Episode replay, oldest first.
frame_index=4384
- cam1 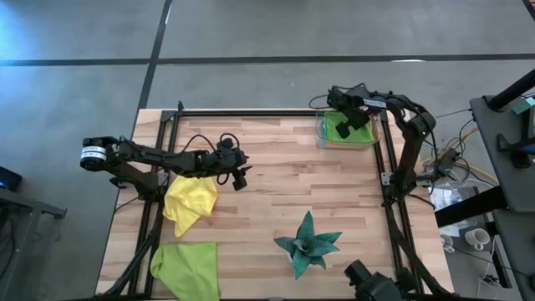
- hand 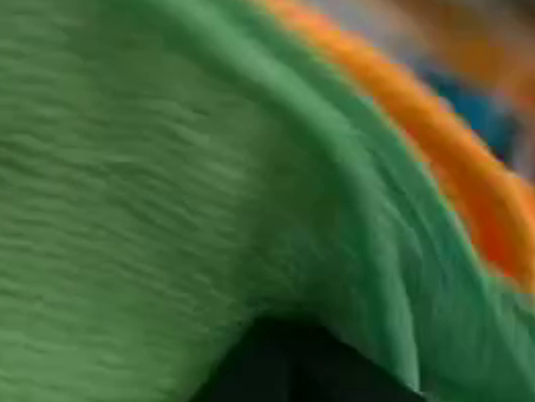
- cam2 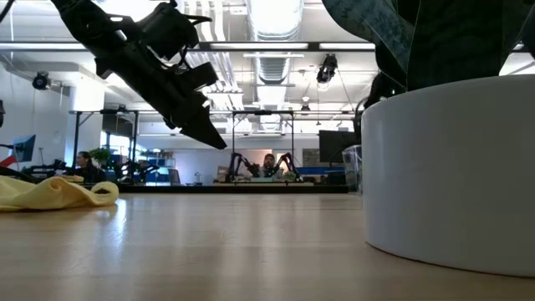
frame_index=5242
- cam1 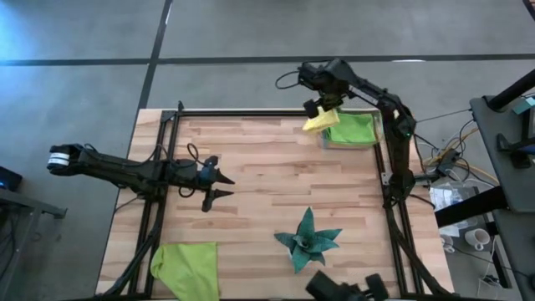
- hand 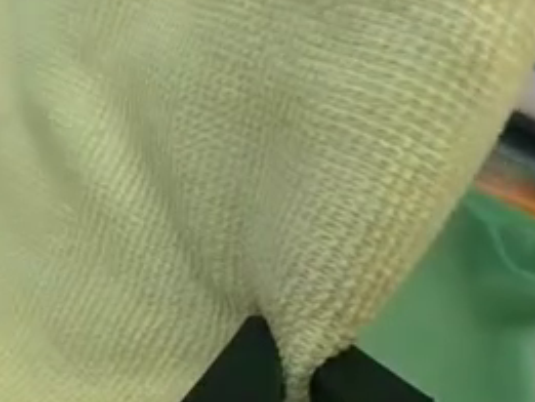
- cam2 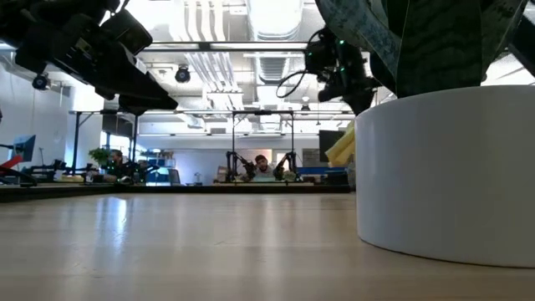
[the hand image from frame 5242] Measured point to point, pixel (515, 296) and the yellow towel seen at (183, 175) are 236 millimeters apart.
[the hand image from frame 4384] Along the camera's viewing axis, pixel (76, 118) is 88 millimeters out.
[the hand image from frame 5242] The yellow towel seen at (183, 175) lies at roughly 116 millimeters from the camera.
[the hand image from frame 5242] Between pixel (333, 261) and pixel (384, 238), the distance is 7 millimeters.
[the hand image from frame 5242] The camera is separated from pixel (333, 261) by 91 millimeters.
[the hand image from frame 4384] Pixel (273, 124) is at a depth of 96 millimeters.
